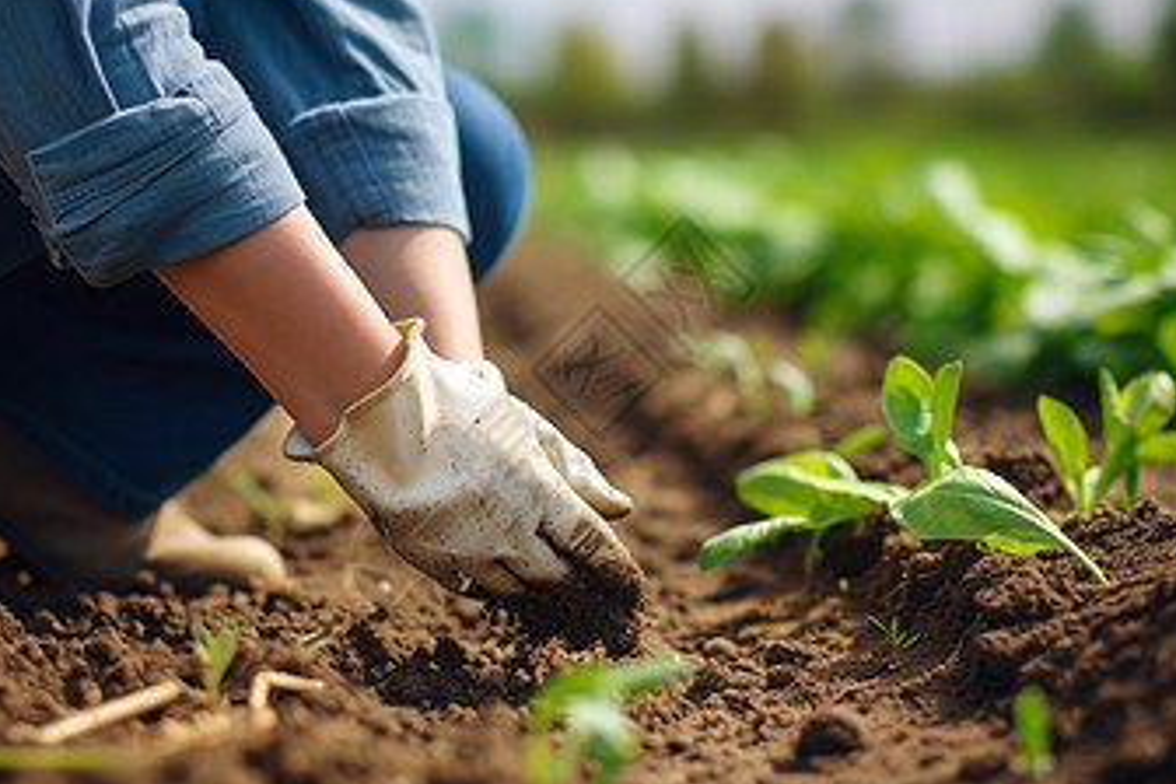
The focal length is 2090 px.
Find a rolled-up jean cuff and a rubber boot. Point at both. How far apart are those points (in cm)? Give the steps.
Rolled-up jean cuff: pixel (162, 183), depth ≈ 96.2 cm
Rubber boot: pixel (50, 502), depth ≈ 129.1 cm
Offset across the image ≈ 20.6 cm
Depth offset = 129.1 - 96.2 = 32.9 cm
Straight-line distance = sqrt(offset across the image^2 + depth offset^2) = sqrt(20.6^2 + 32.9^2) = 38.8 cm
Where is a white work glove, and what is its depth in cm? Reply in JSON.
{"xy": [474, 481], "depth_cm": 104.1}
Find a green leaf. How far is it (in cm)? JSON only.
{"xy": [981, 516], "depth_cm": 107.5}
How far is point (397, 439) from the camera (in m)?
1.023
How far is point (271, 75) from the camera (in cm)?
115.2
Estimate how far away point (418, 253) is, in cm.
112.3
